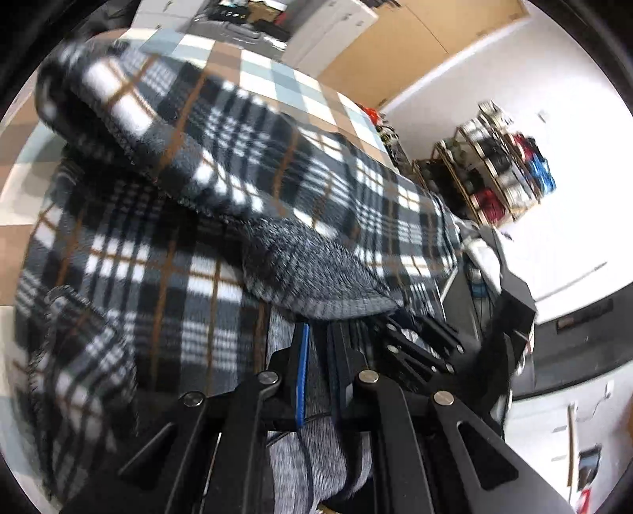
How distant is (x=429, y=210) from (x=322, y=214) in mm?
181

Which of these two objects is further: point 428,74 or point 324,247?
point 428,74

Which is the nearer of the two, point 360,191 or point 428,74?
point 360,191

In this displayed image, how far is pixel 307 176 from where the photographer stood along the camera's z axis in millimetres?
190

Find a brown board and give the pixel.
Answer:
[400,51]

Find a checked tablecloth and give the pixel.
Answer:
(257,75)

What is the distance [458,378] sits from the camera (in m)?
0.139

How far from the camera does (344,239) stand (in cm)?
21.5

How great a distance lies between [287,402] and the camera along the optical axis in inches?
2.65

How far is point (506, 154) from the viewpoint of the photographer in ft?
2.792

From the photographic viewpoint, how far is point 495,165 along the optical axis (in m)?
0.893

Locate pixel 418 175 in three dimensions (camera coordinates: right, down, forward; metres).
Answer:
(0.621, -0.573, 1.328)

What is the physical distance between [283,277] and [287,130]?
123 millimetres

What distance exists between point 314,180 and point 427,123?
187.7 centimetres

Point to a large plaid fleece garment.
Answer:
(166,245)

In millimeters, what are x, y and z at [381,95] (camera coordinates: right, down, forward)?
(561, -1511, 1688)

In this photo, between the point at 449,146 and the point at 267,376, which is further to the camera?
the point at 449,146

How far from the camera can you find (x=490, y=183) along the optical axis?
0.957m

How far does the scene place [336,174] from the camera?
217 mm
